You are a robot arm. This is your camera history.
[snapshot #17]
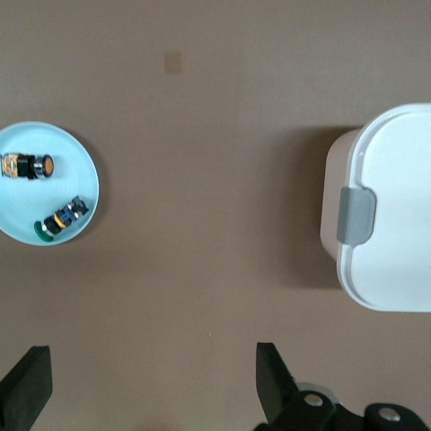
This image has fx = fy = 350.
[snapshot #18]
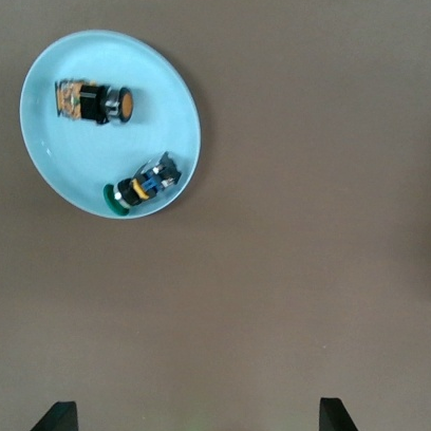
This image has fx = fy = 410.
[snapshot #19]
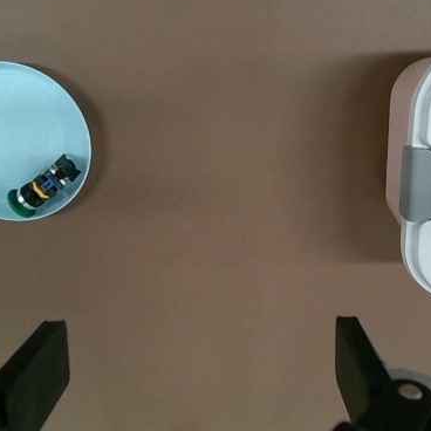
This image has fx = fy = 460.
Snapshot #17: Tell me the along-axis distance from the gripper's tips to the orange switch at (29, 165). 34.2 cm.
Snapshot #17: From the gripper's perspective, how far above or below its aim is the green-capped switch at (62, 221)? Up: 2.9 cm.
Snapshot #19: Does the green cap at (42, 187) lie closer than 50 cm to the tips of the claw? Yes.
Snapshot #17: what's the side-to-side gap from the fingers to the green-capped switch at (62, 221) Left: 16.0 cm.
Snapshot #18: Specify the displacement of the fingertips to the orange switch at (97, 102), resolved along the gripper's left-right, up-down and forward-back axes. Left: 11.2 cm, up: 18.4 cm, forward: 23.7 cm.
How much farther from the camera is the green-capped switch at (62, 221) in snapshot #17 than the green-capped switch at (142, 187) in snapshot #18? 9.5 cm.
